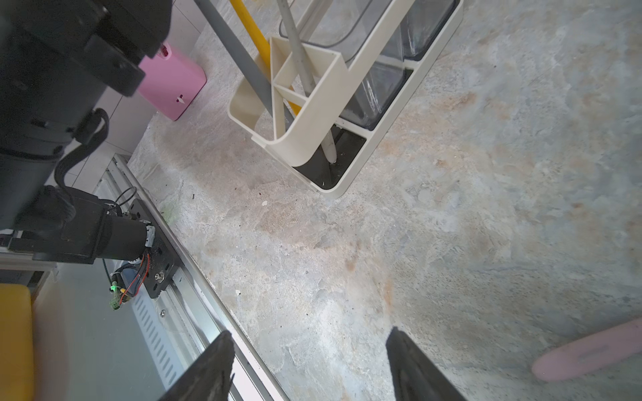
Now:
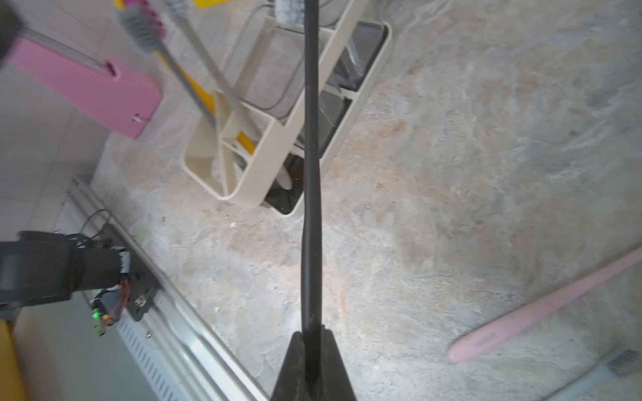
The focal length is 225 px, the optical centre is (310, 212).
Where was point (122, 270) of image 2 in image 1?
[146, 243]
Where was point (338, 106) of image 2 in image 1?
[396, 77]
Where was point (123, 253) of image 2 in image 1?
[149, 227]
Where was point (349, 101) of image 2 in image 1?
[409, 71]
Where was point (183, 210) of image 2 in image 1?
[214, 187]
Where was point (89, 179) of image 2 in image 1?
[127, 159]
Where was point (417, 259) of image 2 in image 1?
[488, 247]
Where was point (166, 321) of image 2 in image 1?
[182, 301]
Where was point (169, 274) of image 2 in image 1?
[192, 252]
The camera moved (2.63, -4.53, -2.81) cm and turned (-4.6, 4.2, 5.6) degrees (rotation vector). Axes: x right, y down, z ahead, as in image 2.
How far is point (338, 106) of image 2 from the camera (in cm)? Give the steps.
Same point in image 1: (396, 77)
Lens distortion: small, but non-square pixels can throw off triangulation
Estimated depth ≈ 25.2 cm
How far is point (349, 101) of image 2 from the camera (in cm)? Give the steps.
Same point in image 1: (409, 71)
Lens distortion: small, but non-square pixels can throw off triangulation
Estimated depth ≈ 25.5 cm
